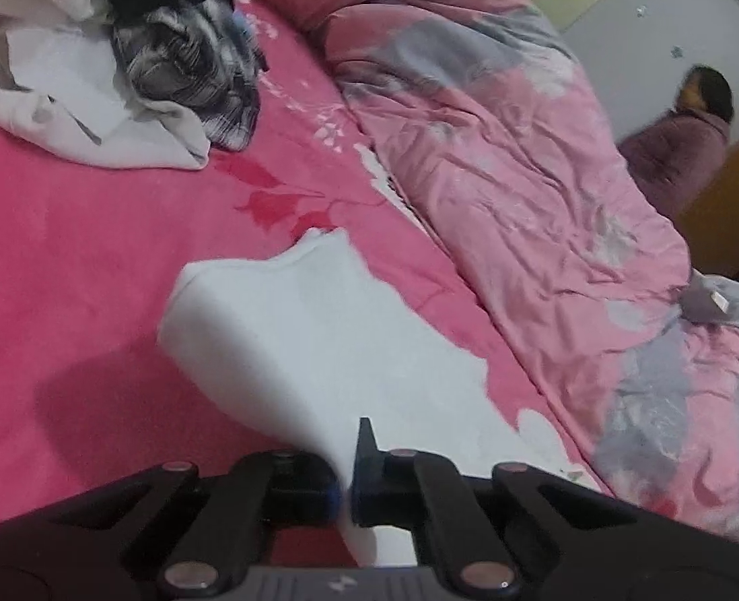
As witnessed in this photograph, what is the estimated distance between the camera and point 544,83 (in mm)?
748

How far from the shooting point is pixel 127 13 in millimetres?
259

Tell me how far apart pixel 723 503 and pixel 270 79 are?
0.866 m

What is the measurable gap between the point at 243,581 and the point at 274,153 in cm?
41.5

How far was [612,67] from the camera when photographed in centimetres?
207.1

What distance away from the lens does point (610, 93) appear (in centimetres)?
211.1

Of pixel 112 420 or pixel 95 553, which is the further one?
pixel 112 420

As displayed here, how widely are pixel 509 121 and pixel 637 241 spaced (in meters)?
0.313

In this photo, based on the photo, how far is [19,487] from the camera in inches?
4.54

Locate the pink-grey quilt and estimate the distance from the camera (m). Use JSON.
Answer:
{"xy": [503, 154], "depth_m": 0.734}

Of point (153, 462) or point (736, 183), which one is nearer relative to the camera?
point (153, 462)

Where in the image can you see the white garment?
(330, 336)

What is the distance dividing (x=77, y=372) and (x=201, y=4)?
32.2 cm

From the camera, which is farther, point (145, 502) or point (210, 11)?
point (210, 11)

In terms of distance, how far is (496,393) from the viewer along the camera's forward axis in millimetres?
466

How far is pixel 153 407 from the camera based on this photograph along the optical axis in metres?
0.176

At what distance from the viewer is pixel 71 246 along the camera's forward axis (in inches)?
7.52

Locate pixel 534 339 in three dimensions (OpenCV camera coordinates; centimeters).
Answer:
(19.7, 4.5, 57.7)

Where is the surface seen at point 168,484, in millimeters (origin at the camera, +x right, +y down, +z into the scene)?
(-36, 34, 82)
